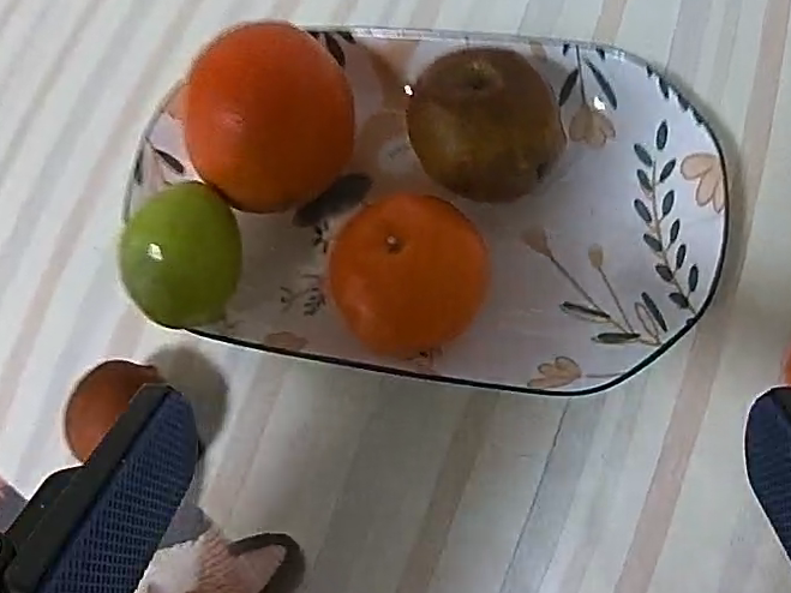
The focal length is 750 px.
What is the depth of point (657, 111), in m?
0.328
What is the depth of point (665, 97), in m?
0.326
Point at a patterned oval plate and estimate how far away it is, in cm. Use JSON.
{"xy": [609, 261], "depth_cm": 32.0}
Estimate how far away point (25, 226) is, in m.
0.381
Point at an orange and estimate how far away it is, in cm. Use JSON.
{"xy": [269, 108], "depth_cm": 29.4}
